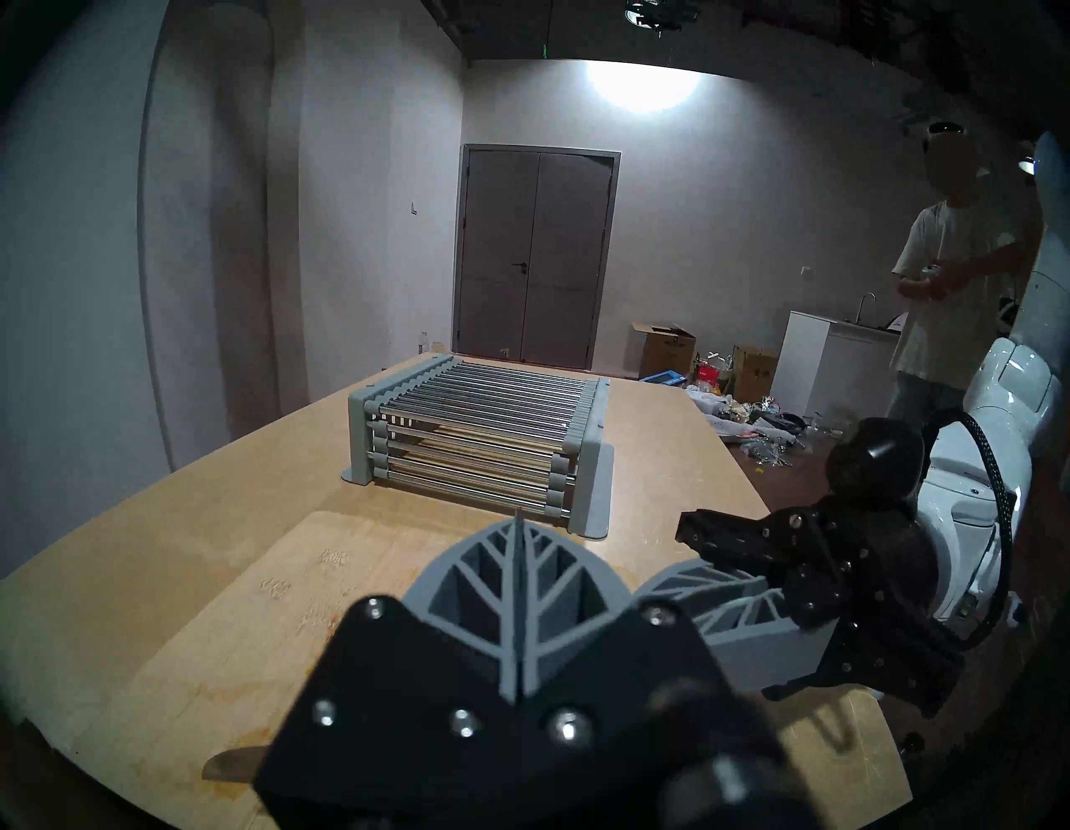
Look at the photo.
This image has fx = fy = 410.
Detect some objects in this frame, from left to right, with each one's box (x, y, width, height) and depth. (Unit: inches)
- gray metal rod rack: [342, 355, 272, 184]; 13.2 in
- gray double door: [455, 150, 158, 219]; 161.0 in
- cardboard box: [632, 323, 64, 56]; 137.4 in
- cardboard box: [730, 346, 48, 57]; 133.1 in

